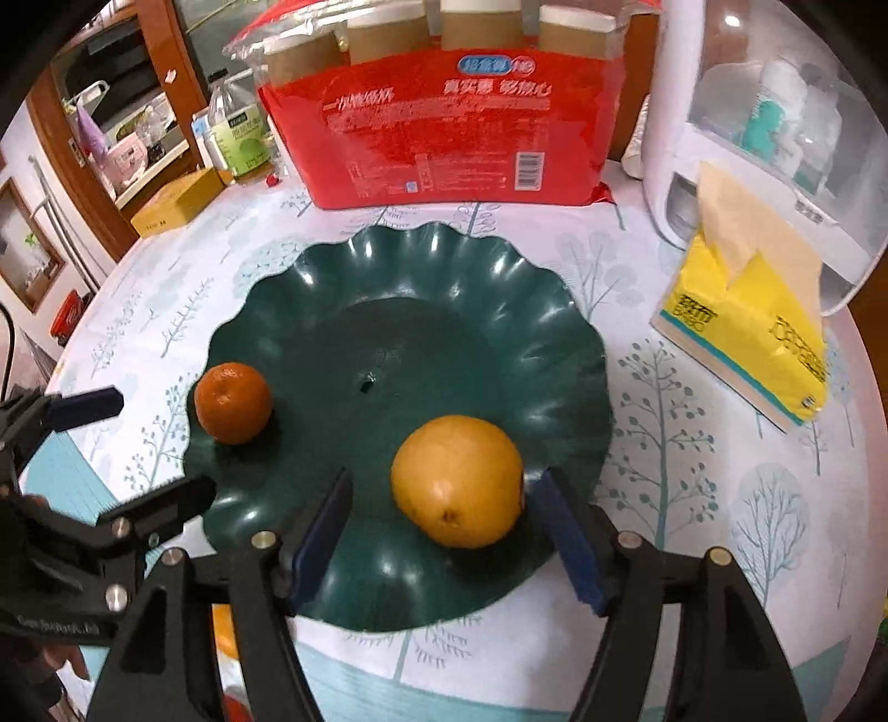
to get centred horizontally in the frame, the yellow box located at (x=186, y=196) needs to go right.
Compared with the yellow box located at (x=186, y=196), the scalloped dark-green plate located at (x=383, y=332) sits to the right in the photo.
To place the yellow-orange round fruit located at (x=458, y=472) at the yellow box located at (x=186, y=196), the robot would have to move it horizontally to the left in the image.
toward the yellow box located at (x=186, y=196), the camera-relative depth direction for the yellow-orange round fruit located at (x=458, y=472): farther
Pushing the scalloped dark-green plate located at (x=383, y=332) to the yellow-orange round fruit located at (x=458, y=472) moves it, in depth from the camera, closer
